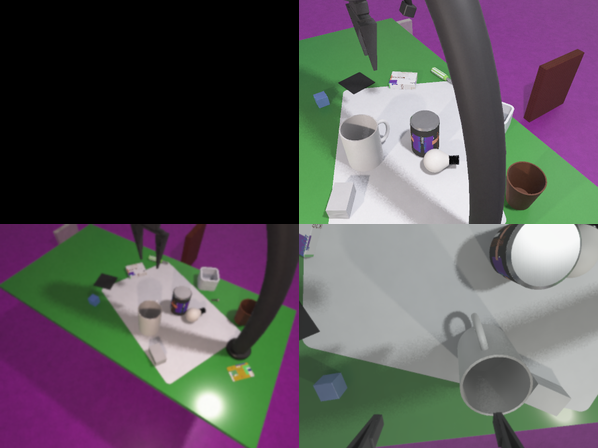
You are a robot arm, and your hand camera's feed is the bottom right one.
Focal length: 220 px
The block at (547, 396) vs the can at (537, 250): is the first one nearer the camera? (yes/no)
No
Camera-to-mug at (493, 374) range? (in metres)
0.362 m
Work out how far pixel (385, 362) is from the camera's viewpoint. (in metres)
0.381 m
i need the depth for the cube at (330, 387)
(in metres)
0.361 m
